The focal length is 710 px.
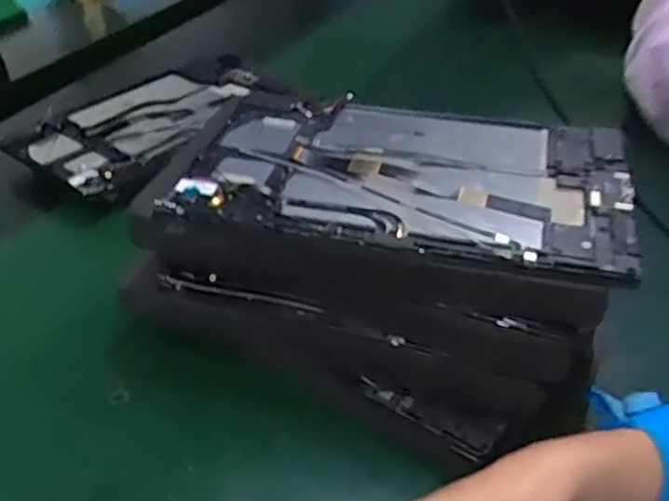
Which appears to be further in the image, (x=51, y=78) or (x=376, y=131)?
(x=51, y=78)

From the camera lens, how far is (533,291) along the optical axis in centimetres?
33.1

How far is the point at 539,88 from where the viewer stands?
3.612 ft

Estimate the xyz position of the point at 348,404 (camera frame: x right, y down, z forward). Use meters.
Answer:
(0.007, 0.085, 0.393)

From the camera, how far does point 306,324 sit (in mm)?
386

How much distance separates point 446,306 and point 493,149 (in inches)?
5.05

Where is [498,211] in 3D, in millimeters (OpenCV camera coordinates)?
(84, -20, 365)

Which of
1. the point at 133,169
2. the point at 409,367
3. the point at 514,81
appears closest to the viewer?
the point at 409,367

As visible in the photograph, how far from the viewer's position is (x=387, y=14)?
44.17 inches

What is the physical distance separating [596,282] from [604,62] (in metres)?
0.78

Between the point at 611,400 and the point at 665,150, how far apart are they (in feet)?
1.14

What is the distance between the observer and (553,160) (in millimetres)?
399

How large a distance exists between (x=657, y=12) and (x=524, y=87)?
45.5cm

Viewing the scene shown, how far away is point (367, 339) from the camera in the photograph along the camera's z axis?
378 millimetres

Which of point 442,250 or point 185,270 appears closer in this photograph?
point 442,250

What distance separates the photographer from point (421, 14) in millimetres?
1055

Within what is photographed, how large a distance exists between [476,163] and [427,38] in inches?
29.25

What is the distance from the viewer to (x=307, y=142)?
42.3 cm

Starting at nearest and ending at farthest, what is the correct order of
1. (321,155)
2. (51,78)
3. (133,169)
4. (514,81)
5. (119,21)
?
1. (321,155)
2. (133,169)
3. (51,78)
4. (514,81)
5. (119,21)

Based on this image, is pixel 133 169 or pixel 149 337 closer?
pixel 149 337

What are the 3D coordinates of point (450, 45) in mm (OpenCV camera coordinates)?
(175, -310, 1076)

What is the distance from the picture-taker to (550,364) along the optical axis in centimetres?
34.4

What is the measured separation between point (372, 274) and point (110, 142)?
358 mm
